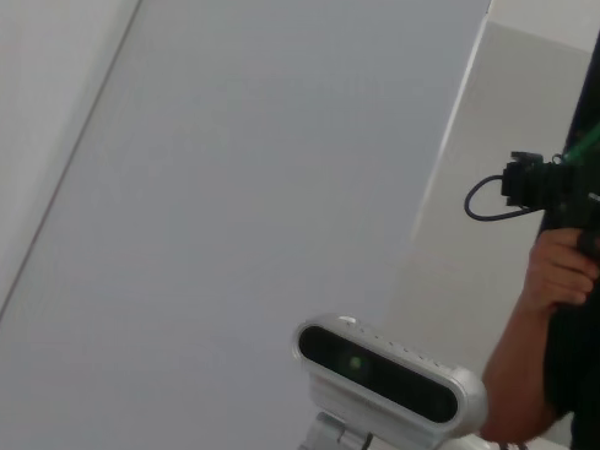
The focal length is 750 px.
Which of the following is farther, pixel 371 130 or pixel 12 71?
pixel 371 130

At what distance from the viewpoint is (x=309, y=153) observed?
0.82 meters

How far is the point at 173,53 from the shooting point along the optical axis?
853 millimetres

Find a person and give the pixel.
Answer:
(556, 297)

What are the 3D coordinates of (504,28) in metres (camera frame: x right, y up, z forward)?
(0.481, 0.462, 1.772)

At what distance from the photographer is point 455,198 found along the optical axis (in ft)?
5.53

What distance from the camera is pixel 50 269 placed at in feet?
2.64

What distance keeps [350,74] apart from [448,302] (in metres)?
0.91

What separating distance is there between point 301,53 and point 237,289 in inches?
10.94

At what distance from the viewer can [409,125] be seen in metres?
0.83

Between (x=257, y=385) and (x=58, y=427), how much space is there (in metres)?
0.21

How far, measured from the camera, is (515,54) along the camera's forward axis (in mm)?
1757

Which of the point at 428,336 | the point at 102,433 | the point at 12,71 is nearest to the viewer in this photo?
the point at 12,71

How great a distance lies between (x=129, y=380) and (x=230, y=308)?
0.417 feet

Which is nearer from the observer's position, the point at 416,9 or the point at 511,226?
the point at 416,9

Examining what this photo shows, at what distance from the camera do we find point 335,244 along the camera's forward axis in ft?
2.63

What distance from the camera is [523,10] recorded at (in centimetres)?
178.4

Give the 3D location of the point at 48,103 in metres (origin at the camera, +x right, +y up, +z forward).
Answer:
(-0.251, 0.121, 0.750)
